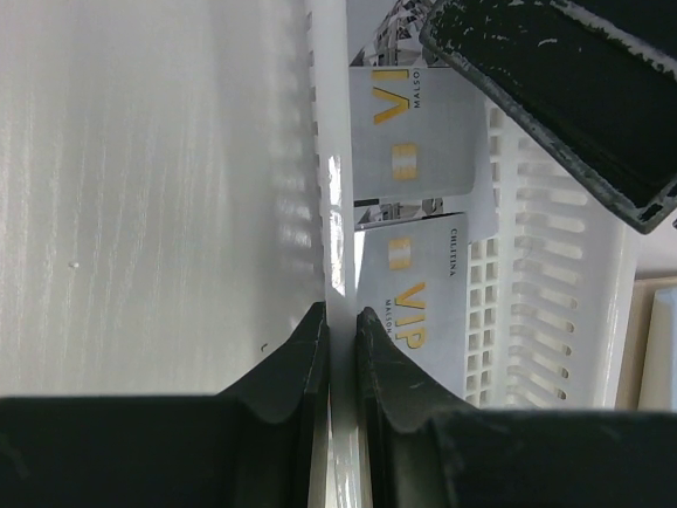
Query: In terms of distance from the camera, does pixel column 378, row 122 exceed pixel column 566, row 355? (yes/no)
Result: No
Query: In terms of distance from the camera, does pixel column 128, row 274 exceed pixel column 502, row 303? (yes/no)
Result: No
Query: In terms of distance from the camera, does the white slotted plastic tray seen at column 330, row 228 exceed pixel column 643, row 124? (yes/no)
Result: Yes
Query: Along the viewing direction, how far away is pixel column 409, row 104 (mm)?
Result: 143 mm
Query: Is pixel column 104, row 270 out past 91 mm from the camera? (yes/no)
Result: Yes
